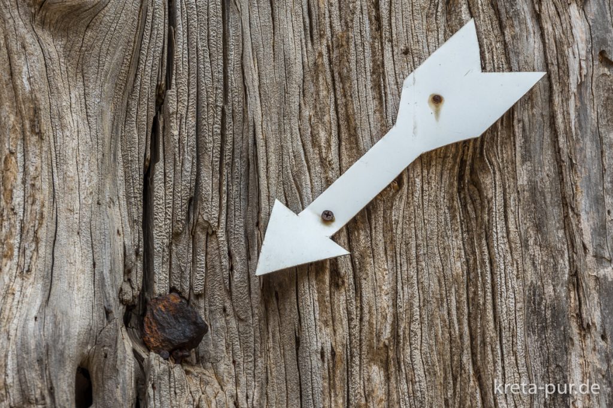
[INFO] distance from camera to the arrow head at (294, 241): 0.497 m
